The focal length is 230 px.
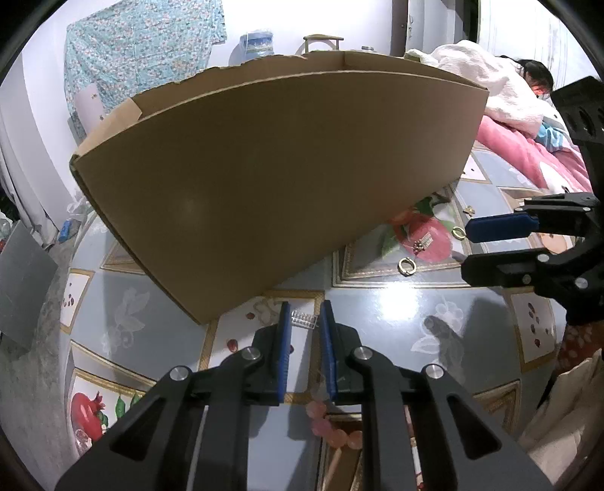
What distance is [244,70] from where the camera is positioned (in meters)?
0.20

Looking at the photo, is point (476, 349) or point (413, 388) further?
point (476, 349)

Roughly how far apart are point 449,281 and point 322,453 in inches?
5.19

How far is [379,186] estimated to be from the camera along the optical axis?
127 millimetres

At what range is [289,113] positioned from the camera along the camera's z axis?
6.5cm

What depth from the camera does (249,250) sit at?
103 mm

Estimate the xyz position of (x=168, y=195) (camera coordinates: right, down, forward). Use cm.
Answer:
(-4.2, -1.9, 6.3)

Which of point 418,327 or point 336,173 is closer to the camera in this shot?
point 336,173

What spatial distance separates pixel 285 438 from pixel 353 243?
0.13m

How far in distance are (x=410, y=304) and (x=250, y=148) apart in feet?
0.40

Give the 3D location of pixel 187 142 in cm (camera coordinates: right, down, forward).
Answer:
(-3.3, -3.2, 5.5)

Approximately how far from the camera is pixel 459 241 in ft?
0.51

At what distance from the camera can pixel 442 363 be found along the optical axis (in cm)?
10.3

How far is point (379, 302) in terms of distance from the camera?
0.13 meters

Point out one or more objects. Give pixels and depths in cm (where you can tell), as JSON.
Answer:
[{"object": "box", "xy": [279, 170], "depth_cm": 8.1}, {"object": "small clear beaded charm", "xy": [303, 321]}]

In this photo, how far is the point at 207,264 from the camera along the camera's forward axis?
95 mm

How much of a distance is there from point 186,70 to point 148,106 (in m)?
1.76

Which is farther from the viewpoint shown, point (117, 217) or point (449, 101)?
point (449, 101)
